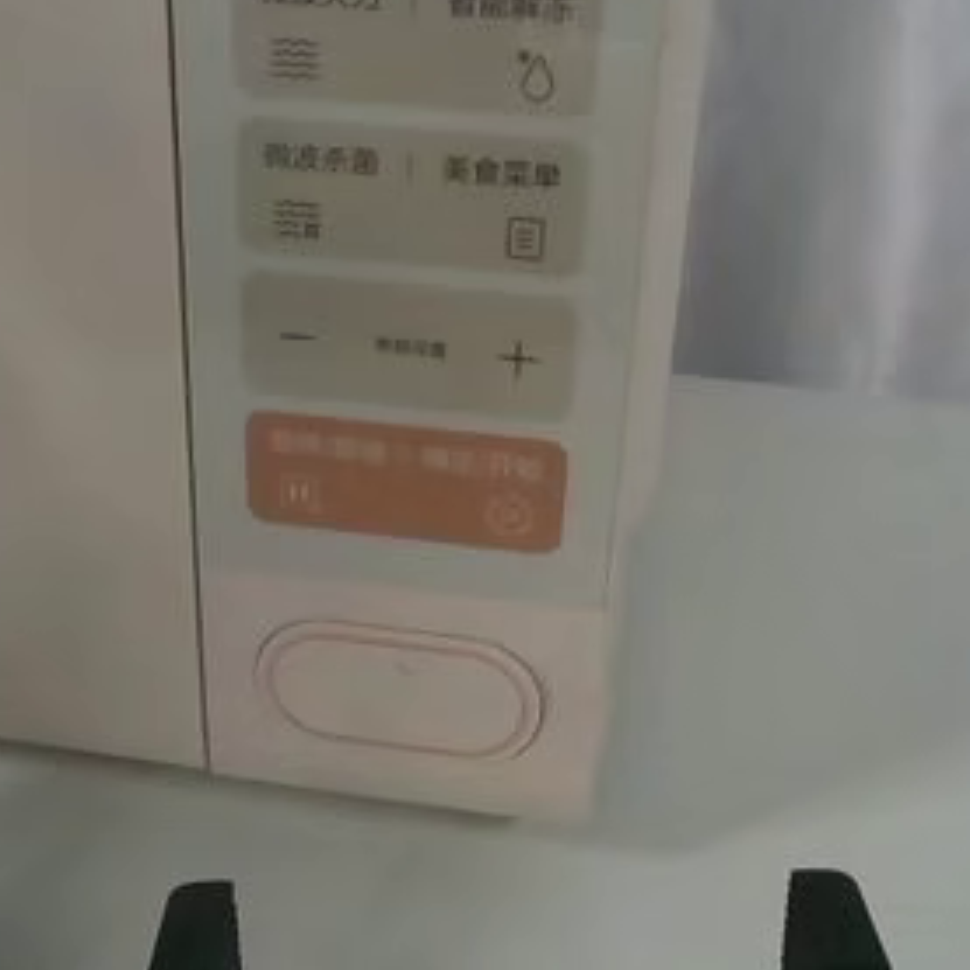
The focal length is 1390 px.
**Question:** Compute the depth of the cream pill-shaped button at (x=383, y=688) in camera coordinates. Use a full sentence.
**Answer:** The depth of the cream pill-shaped button at (x=383, y=688) is 27.3cm.

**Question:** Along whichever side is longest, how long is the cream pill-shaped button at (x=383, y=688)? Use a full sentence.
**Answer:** The longest visible dimension of the cream pill-shaped button at (x=383, y=688) is 5.6cm.

